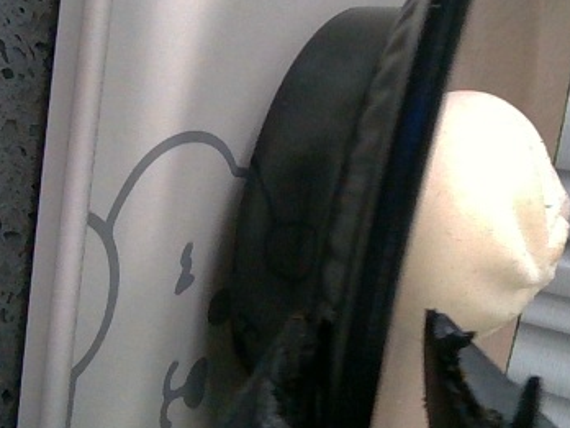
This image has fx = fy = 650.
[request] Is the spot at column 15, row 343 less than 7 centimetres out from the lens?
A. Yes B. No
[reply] B
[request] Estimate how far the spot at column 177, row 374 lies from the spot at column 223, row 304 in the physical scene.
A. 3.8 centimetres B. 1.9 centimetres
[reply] B
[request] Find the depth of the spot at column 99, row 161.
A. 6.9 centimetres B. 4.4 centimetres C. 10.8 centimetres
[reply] C
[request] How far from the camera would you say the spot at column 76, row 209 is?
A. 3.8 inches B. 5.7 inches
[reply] A
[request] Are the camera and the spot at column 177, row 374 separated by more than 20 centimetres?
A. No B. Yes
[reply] A
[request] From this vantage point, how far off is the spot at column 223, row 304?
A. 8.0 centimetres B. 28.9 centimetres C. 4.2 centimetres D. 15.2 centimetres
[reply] D
